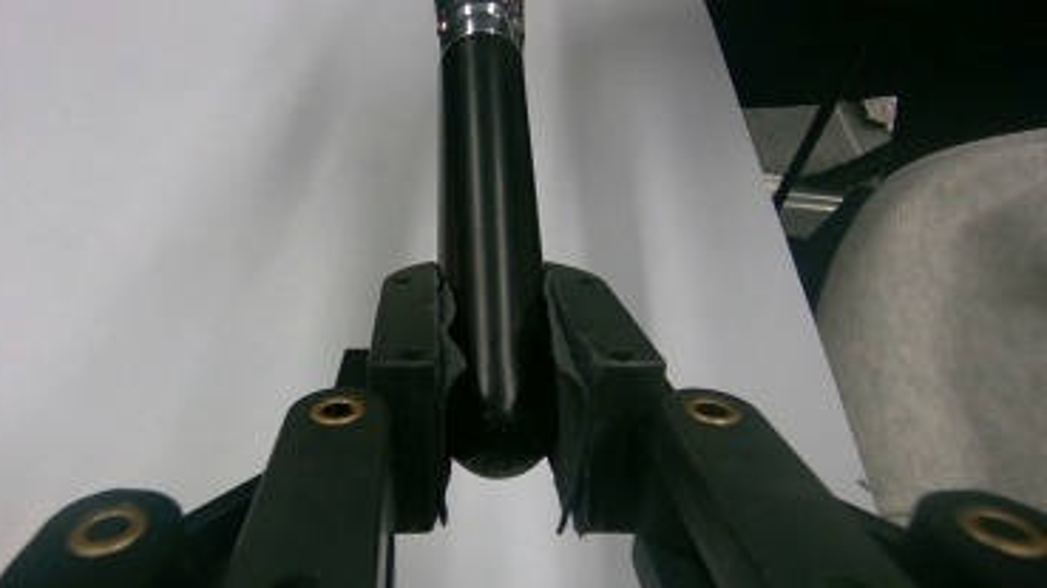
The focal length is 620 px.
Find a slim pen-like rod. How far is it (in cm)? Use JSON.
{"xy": [489, 240], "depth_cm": 10.7}
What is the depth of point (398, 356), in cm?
8.3
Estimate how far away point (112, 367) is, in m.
0.196
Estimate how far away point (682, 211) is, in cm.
24.5
